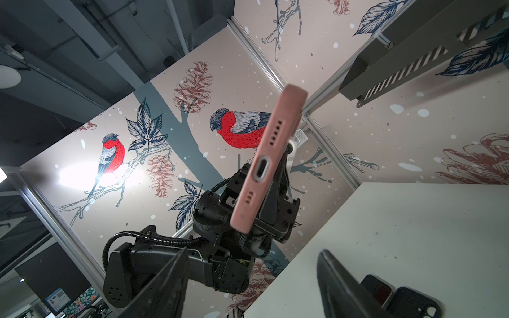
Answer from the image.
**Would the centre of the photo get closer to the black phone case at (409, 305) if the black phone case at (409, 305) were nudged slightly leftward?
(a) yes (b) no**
a

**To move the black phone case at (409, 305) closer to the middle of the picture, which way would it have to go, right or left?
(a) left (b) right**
a

